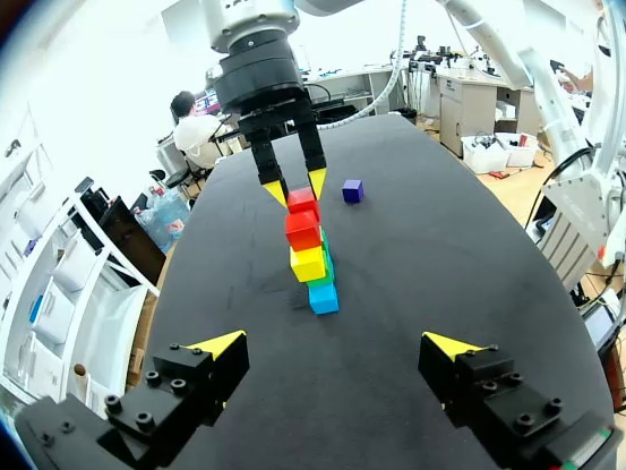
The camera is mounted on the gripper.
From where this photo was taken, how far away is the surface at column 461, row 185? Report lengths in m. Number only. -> 0.40
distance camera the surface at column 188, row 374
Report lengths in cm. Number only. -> 7
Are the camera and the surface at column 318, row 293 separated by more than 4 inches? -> Yes
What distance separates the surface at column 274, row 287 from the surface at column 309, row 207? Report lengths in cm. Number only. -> 14
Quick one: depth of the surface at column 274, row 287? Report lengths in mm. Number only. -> 344
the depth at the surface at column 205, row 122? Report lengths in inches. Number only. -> 69
